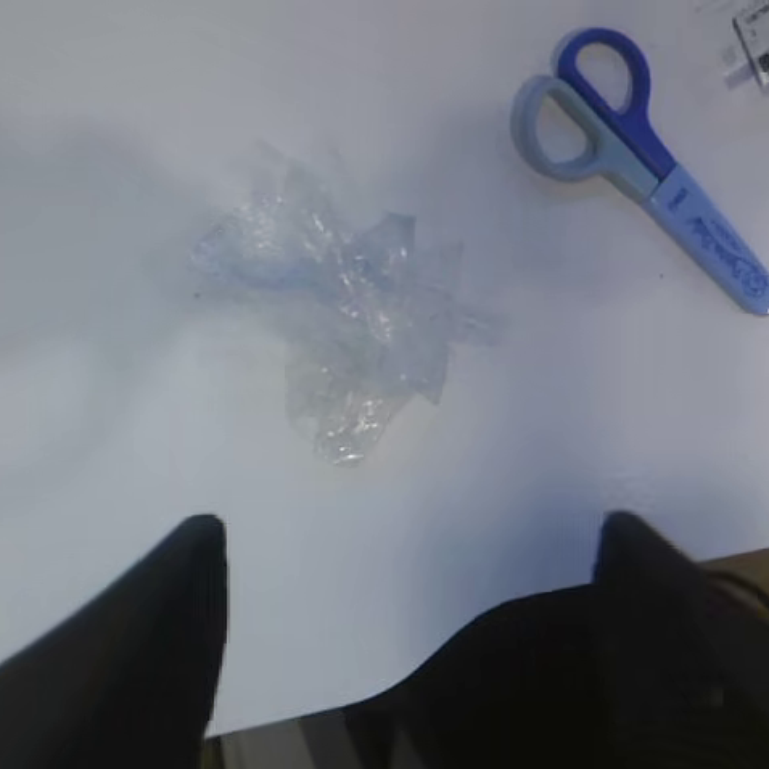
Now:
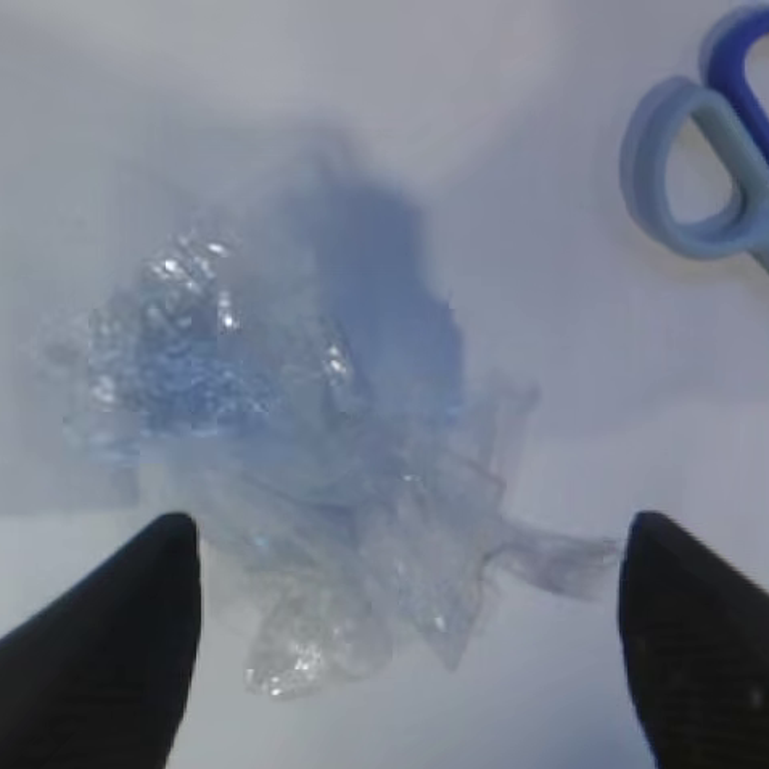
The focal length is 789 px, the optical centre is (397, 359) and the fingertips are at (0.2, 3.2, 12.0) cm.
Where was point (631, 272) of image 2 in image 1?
[527, 195]
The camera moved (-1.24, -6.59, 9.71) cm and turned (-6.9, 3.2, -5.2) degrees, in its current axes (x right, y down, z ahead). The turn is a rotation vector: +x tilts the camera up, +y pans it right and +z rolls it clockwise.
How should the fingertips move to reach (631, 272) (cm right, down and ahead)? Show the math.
Same point in image 1: (527, 195)
Lens distortion: small
With the camera's turn undone = (527, 195) rotated by (6.9, -3.2, 5.2) degrees = (505, 106)
Disparity in y = 106 − 272 = -166 px
Pixels from centre = 106 − 359 = -253 px
Depth = (focal length × move down − pixels from centre × move ahead) ÷ disparity = (789 × (-6.59) − (-253) × 9.71) ÷ (-166) = (-5199.51 − (-2456.63)) ÷ (-166) = -2742.88 ÷ (-166) = 16.5 cm
Right of the camera = (x − centre x) × depth ÷ focal length = (631 − 397) × 16.5 ÷ 789 = 4.9 cm
Down from the camera = (y − centre y) × depth ÷ focal length = (272 − 359) × 16.5 ÷ 789 = -1.8 cm
Offset = (right, down, depth) − fingertips = (4.9, -1.8, 16.5) − (0.2, 3.2, 12.0) = (4.7, -5.0, 4.5) cm
Would closing now pinch that exact spot? no
